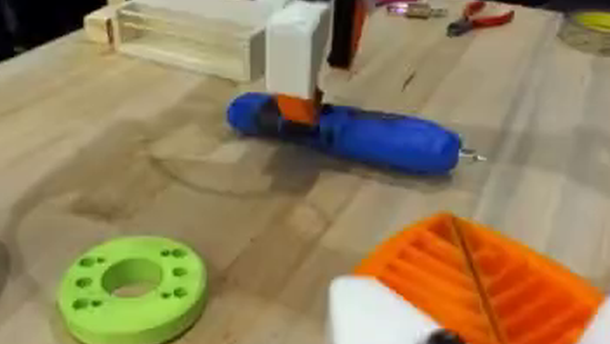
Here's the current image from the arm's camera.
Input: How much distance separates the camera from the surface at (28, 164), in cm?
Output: 53.2
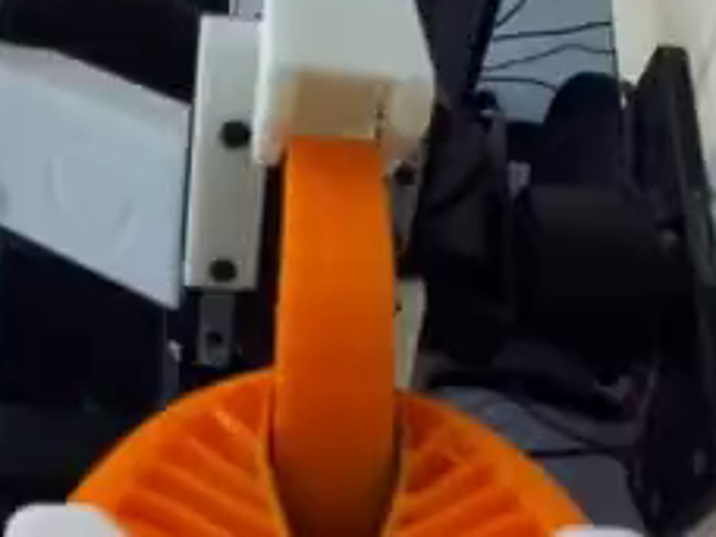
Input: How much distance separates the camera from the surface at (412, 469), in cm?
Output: 17.1
